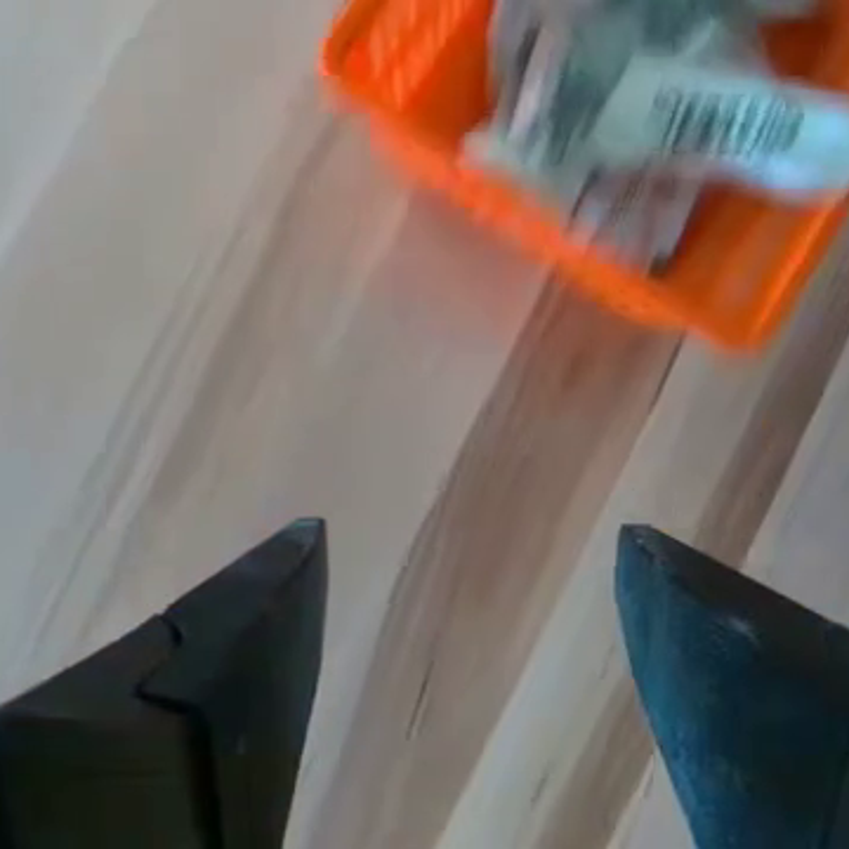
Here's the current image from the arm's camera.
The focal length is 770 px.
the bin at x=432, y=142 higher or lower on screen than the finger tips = higher
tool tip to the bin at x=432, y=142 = 3.9 in
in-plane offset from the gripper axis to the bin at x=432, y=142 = 0.2 in left and 2.3 in up
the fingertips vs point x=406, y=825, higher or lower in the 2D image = higher
